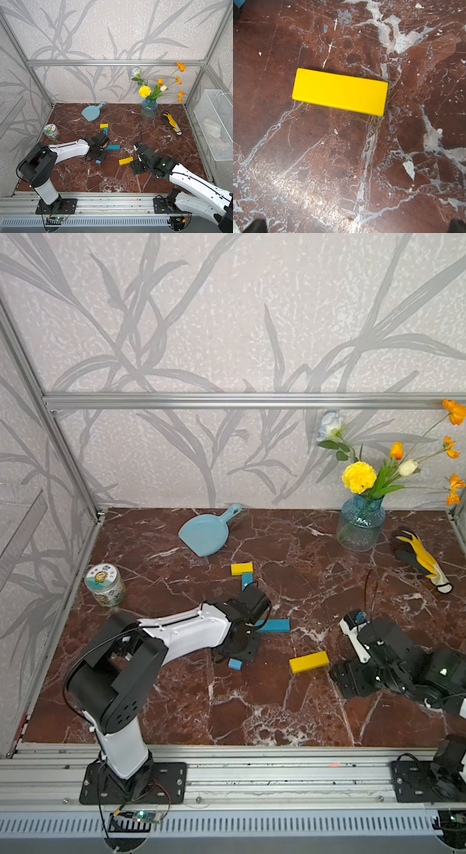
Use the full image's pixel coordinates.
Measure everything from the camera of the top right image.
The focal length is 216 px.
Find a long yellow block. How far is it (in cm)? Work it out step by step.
Location: (340, 91)
Edge pixels: (294, 82), (386, 100)
Size in pixels = sqrt((386 - 294)**2 + (100 - 82)**2) = 94 px
Real size ~ 9.1 cm
Depth = focal length * real size / size in pixels = 216 * 9.1 / 94 = 20.9 cm
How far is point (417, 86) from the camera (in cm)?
21.1
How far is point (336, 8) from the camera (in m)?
0.23
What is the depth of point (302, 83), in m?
0.21
